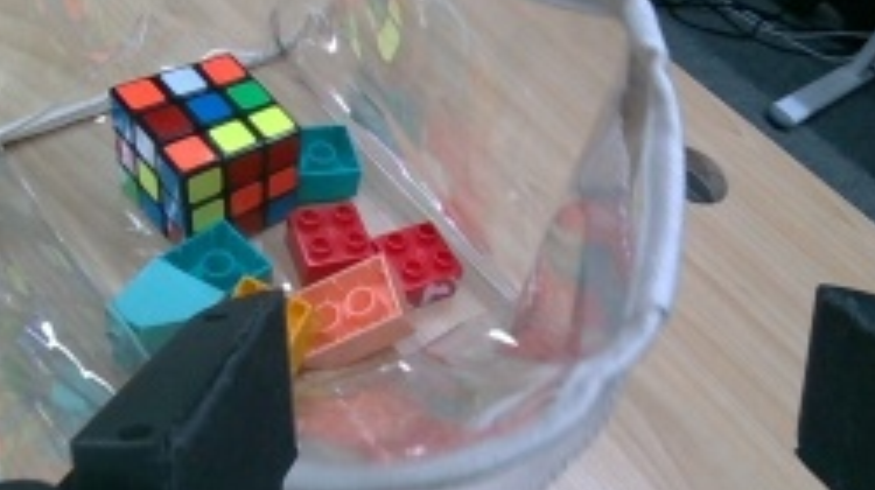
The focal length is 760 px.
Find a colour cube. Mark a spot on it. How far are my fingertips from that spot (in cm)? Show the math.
Where the fingertips would meet: pixel (542, 324), depth ~ 11.2 cm
Colour cube: pixel (208, 131), depth ~ 30.3 cm
Forward = object depth - fingertip depth = 30.3 - 11.2 = 19.1 cm
Right of the fingertips ~ -11.8 cm
Down from the fingertips ~ -6.6 cm
Distance = sqrt(forward**2 + right**2 + down**2) = sqrt(19.1**2 + (-11.8)**2 + (-6.6)**2) = 23.4 cm
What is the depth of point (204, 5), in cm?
43.7
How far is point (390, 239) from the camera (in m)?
0.344
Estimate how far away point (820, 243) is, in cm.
46.0
